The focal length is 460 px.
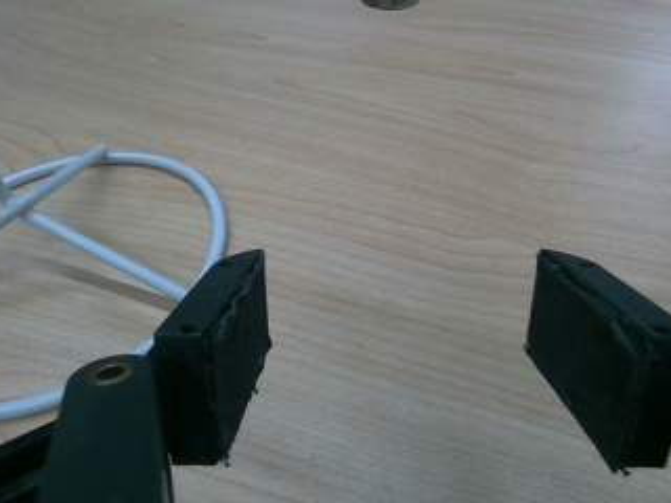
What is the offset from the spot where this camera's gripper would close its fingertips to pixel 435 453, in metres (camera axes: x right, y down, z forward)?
(0.014, 0.051, 0.019)

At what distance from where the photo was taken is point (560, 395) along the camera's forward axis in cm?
8.9

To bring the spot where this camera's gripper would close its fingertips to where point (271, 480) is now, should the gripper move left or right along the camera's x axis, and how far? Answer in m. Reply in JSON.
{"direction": "left", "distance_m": 0.033}

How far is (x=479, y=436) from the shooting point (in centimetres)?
13.4

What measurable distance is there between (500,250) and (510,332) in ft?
0.127

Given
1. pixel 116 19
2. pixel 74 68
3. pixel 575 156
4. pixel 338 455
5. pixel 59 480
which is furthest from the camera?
pixel 116 19

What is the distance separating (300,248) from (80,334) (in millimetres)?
86

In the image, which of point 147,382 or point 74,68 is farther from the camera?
point 74,68

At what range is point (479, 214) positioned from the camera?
7.71 inches

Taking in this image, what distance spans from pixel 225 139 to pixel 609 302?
0.210 m

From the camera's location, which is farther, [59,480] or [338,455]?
[338,455]

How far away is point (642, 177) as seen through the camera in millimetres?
207

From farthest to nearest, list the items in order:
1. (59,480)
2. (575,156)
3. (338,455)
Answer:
(575,156)
(338,455)
(59,480)

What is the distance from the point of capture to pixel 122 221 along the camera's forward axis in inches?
8.08

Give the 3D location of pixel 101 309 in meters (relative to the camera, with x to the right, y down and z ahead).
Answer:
(-0.087, 0.022, 0.174)

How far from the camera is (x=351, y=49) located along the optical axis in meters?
0.308

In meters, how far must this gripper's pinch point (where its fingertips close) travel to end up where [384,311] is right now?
0.056

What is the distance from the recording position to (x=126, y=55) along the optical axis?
318mm

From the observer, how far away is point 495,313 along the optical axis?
16.2cm

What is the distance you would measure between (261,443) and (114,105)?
224mm

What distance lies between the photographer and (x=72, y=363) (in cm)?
15.9

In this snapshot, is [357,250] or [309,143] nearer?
[357,250]

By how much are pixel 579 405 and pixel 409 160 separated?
160 mm

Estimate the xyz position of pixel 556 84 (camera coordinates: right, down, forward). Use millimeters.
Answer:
(133, -100, 266)

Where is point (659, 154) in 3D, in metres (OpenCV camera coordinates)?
(0.162, -0.049, 0.218)

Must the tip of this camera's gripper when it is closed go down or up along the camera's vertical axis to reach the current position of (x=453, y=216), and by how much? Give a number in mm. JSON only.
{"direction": "up", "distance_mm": 24}

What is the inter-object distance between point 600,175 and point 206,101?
21.7 centimetres
